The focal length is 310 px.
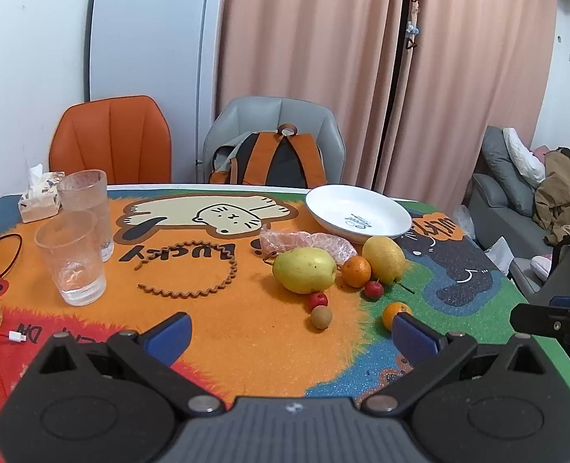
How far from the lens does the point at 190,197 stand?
0.602m

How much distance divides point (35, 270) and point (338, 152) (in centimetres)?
89.0

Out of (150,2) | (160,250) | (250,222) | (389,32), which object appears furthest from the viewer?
(389,32)

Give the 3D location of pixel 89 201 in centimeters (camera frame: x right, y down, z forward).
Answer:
(-26.0, -4.2, 34.3)

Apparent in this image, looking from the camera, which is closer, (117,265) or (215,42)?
(117,265)

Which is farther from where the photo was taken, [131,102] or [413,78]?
[413,78]

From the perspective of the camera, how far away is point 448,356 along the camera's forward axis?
0.075 metres

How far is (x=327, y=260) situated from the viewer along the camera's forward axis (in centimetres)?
37.5

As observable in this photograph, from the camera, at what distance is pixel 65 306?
31.1 centimetres

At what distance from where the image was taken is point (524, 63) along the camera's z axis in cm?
149.4

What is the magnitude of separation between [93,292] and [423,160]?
77.13 inches

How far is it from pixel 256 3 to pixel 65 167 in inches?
47.86

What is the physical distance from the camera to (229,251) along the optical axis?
0.458 m

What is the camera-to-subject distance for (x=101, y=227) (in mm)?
374

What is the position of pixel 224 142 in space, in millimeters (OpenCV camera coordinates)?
(-201, -294, 962)

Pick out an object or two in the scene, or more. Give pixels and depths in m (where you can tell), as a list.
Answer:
- tissue pack (37, 197): 0.450 m
- brown wavy ring (192, 268)

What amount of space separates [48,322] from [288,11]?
1.665 metres

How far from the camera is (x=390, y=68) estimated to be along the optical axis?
1469mm
